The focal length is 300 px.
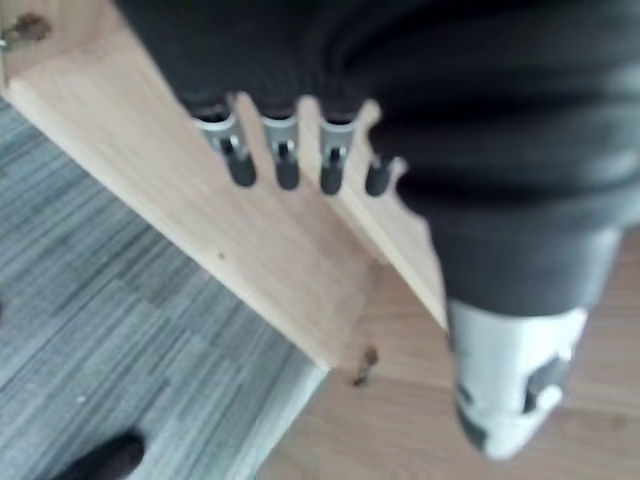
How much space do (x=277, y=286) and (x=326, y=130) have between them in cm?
62.2

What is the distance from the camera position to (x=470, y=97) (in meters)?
0.03

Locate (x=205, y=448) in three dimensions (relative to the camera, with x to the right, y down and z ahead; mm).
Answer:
(-251, 409, 617)

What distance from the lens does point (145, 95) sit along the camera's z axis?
1.880ft

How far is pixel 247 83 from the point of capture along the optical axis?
71 millimetres

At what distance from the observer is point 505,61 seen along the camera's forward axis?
0.03 metres

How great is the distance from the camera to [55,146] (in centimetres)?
52.5

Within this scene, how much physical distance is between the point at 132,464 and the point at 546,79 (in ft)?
2.41

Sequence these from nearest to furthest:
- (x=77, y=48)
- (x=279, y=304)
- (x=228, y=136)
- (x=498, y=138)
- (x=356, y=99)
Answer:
(x=498, y=138) → (x=356, y=99) → (x=228, y=136) → (x=77, y=48) → (x=279, y=304)

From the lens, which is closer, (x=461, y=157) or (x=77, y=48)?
(x=461, y=157)

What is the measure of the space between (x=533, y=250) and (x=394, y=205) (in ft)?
1.15

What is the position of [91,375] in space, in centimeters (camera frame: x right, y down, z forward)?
(-40.3, 21.7, 51.3)

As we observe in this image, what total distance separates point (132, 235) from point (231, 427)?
17.84 inches

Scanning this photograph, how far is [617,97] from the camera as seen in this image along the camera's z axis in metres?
0.04

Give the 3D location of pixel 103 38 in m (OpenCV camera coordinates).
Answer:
(-0.395, -0.366, 0.528)

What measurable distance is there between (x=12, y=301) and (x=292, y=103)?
2.003 ft

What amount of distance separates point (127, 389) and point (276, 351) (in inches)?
12.52

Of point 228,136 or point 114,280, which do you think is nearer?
point 228,136

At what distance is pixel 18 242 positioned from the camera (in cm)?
47.6

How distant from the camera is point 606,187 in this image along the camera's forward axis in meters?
0.04

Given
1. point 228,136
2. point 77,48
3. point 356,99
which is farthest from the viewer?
point 77,48

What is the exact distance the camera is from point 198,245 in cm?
60.6
